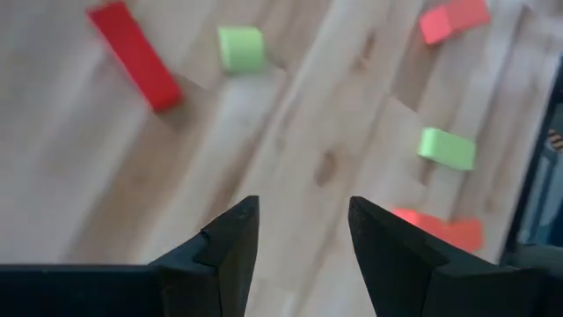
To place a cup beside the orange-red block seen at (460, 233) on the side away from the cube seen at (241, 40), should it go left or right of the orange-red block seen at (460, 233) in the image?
right
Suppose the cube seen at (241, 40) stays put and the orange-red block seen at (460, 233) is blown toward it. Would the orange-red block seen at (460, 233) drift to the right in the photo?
no
